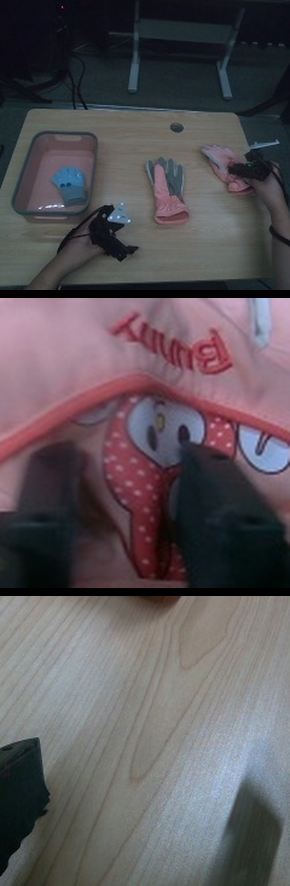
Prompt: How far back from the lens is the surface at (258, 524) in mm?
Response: 75 millimeters

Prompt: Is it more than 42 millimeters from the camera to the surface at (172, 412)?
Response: yes

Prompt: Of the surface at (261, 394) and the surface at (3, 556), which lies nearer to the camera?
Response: the surface at (3, 556)

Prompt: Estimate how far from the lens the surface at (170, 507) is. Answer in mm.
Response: 95 millimeters

